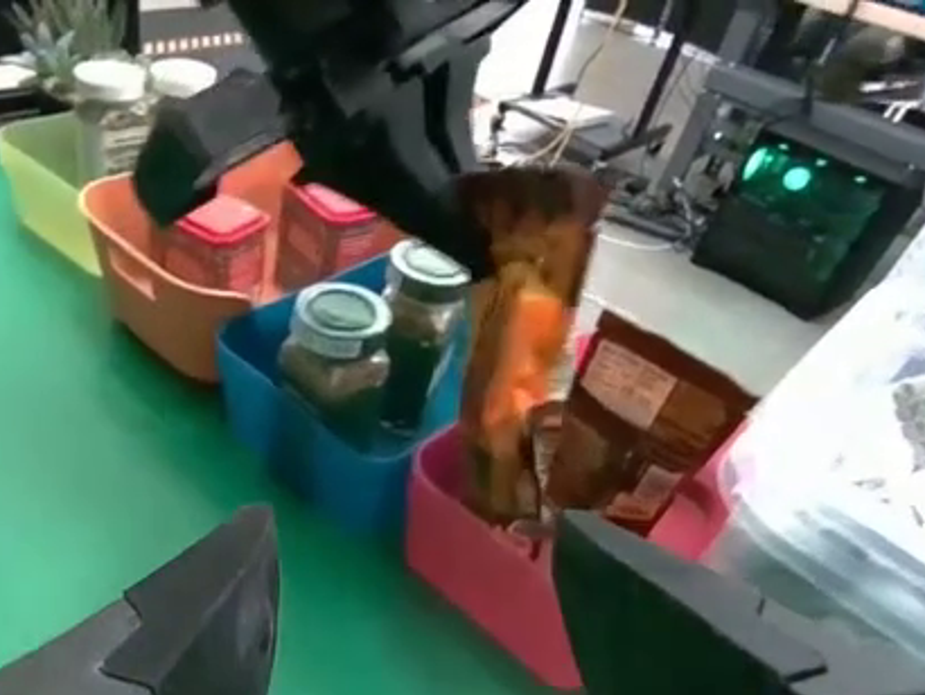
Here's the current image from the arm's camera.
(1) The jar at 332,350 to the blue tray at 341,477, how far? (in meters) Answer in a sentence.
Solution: distance from the jar at 332,350 to the blue tray at 341,477 is roughly 0.064 meters
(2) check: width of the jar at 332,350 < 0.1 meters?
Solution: Yes.
